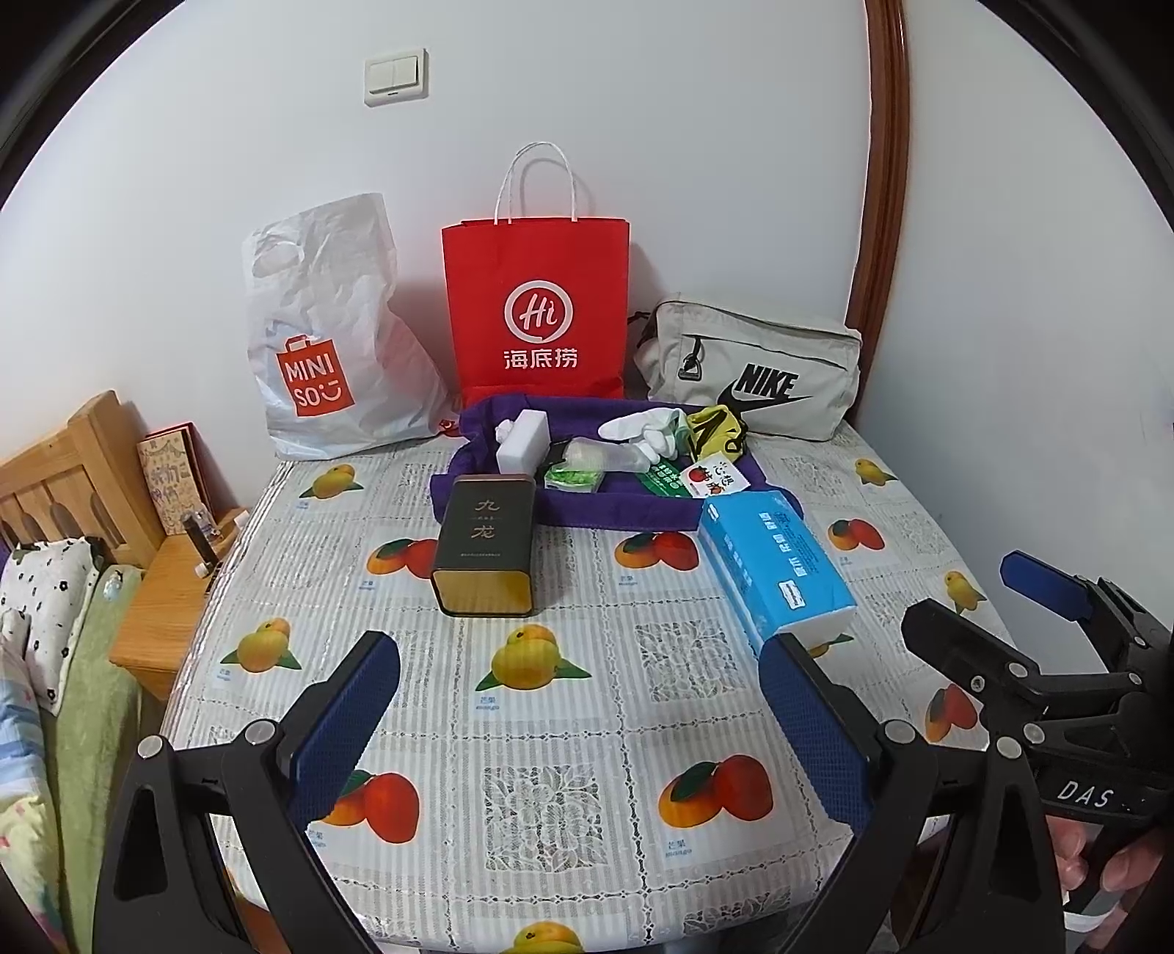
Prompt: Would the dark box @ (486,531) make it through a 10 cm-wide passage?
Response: yes

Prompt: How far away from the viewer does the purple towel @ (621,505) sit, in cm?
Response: 44.6 cm

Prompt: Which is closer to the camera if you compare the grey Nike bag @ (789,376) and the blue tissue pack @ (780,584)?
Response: the blue tissue pack

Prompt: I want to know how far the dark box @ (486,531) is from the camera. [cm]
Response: 36.3 cm

